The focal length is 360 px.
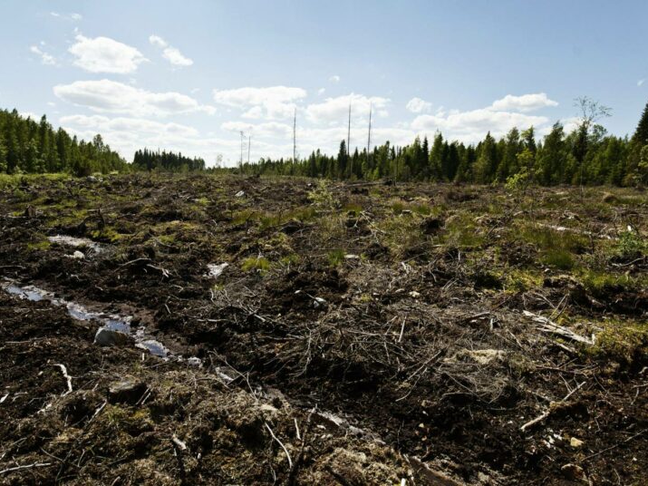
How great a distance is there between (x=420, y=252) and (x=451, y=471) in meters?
5.27

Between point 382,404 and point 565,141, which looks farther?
point 565,141

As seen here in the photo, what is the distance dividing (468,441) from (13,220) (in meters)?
15.8

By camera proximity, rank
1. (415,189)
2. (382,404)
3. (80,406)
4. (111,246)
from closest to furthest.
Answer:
(80,406) → (382,404) → (111,246) → (415,189)

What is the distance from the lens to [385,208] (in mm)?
13637

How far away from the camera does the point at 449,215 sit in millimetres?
11987

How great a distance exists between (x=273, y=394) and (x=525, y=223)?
904cm

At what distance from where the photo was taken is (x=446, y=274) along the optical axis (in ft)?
22.0

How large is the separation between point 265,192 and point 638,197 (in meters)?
17.7

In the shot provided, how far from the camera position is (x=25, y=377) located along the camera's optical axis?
373 cm

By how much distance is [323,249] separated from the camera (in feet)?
28.7

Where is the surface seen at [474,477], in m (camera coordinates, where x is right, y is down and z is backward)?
(1.26, 1.97, -3.04)

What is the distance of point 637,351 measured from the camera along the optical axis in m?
4.21

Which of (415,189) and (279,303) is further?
(415,189)

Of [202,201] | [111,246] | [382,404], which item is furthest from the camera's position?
[202,201]

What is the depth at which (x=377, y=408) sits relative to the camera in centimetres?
379

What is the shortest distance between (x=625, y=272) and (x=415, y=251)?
3658 mm

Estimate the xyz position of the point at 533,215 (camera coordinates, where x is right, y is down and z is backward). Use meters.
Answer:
(6.69, -0.88, -11.54)

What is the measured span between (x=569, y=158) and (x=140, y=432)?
169 feet

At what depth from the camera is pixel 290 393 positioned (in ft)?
13.3

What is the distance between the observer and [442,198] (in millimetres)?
16790

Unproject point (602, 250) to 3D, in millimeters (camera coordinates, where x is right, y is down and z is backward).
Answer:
(5695, 157, -7391)

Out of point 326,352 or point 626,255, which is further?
point 626,255
